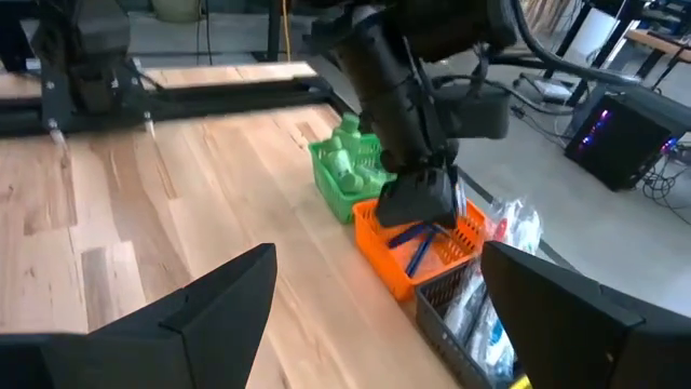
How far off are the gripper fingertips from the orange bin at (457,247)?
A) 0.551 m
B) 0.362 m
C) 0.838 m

B

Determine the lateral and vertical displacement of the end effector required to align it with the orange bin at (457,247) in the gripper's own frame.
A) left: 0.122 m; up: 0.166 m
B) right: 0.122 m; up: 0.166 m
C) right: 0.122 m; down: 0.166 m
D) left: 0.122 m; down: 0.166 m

C

